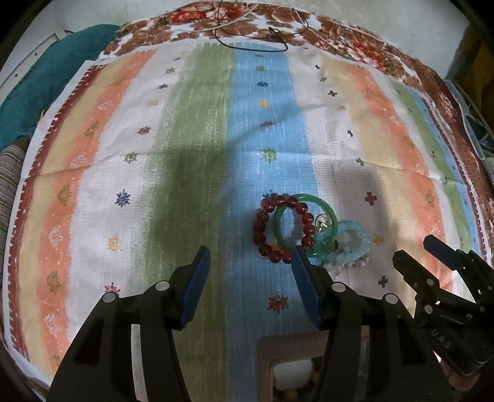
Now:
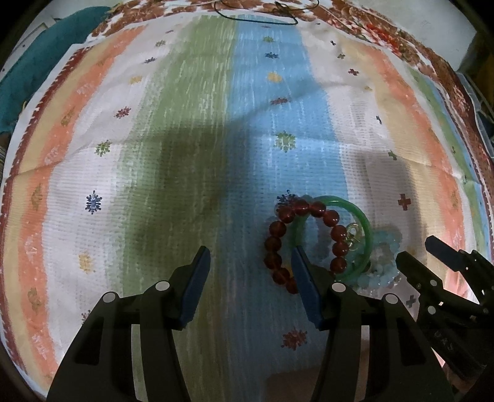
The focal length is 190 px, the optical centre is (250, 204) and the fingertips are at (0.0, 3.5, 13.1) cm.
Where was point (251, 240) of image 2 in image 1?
[244, 224]
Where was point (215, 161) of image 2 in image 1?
[218, 169]
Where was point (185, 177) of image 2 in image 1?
[196, 180]
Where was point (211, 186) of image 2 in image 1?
[215, 186]
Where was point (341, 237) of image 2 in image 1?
[309, 221]
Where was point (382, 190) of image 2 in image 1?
[348, 189]
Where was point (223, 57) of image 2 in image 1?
[223, 87]
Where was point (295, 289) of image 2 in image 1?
[277, 260]
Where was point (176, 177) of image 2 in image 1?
[190, 181]
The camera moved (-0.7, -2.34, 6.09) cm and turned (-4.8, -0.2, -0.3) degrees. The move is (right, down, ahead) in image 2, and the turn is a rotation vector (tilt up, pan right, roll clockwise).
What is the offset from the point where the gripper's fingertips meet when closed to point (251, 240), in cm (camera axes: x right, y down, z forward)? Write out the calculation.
Match in image 1: (244, 224)
Lens distortion: small
Corrected for the turn = (244, 224) rotated by (4.8, 0.2, 0.3) degrees = (245, 208)
Shift in y = 208 - 240 = -32 px
Pixels from centre = 208 - 204 = 4 px
Depth = (focal length * move down - pixels from centre * move ahead) / shift = (190 * (-2.34) - 4 * 6.09) / (-32) = (-444.6 - 24.36) / (-32) = -468.96 / (-32) = 14.7 cm
Right of the camera = (x - centre x) * depth / focal length = (251 - 250) * 14.7 / 190 = 0.1 cm
Down from the camera = (y - centre y) * depth / focal length = (240 - 204) * 14.7 / 190 = 2.8 cm
Offset = (right, down, depth) - fingertips = (0.1, 2.8, 14.7) - (0.0, 3.5, 13.1) = (0.1, -0.7, 1.6) cm
Between the fingers? no
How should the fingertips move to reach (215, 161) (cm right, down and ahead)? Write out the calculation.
Match in image 1: (218, 169)
Lens distortion: small
Corrected for the turn = (218, 169) rotated by (4.8, 0.2, 0.3) degrees = (218, 152)
Shift in y = 152 - 161 = -9 px, too small to triangulate
Depth by eye ~ 16.0 cm
Right of the camera = (x - centre x) * depth / focal length = (215 - 250) * 16.0 / 190 = -2.9 cm
Down from the camera = (y - centre y) * depth / focal length = (161 - 204) * 16.0 / 190 = -3.6 cm
Offset = (right, down, depth) - fingertips = (-2.9, -3.6, 16.0) - (0.0, 3.5, 13.1) = (-2.9, -7.1, 2.9) cm
Between the fingers? no
